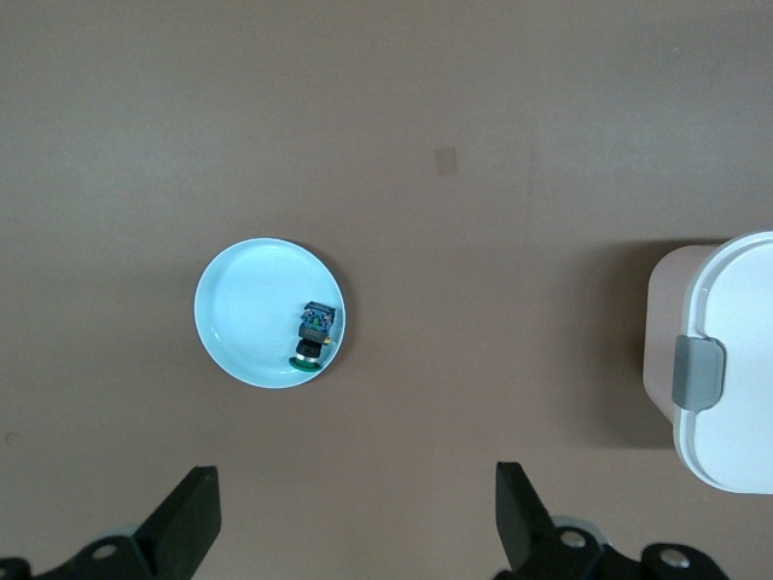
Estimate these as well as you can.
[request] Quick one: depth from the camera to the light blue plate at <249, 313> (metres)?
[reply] 0.579 metres
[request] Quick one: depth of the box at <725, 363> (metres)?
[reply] 0.394 metres
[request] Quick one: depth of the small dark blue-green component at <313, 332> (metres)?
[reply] 0.548 metres
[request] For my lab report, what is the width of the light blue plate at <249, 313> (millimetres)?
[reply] 187 millimetres
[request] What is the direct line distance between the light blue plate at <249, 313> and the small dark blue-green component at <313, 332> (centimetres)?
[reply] 9.2 centimetres
